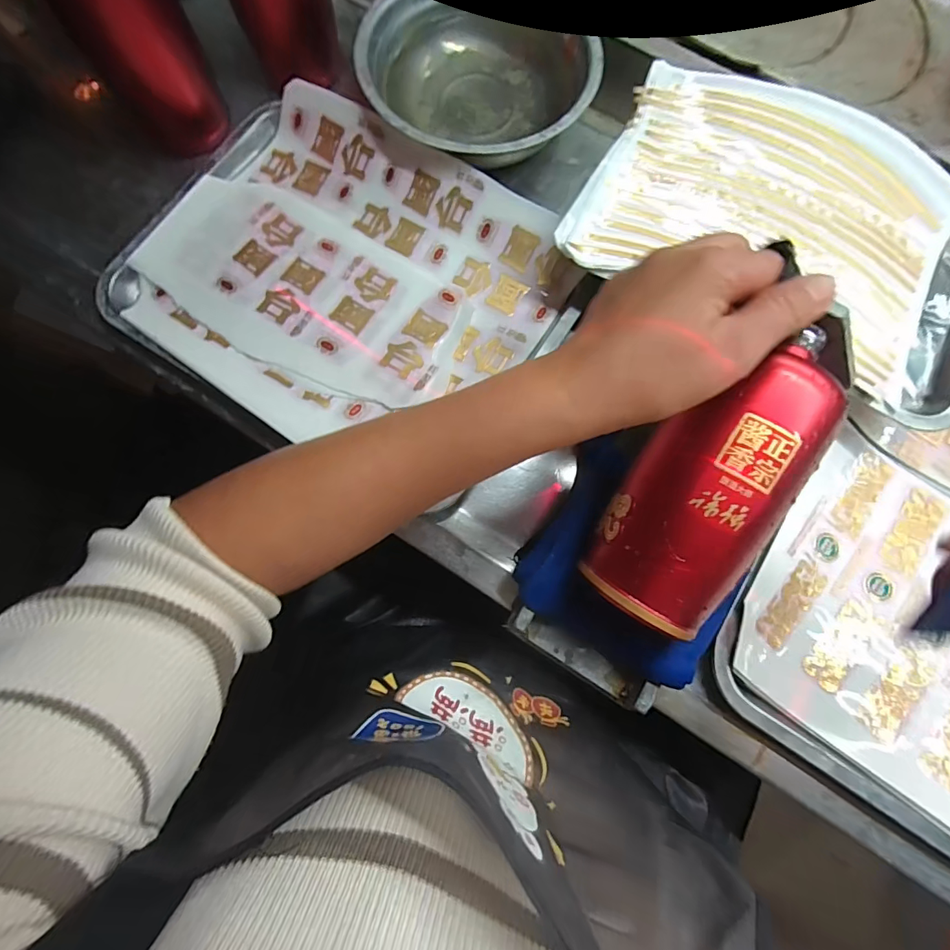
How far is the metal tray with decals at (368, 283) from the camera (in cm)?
36.9
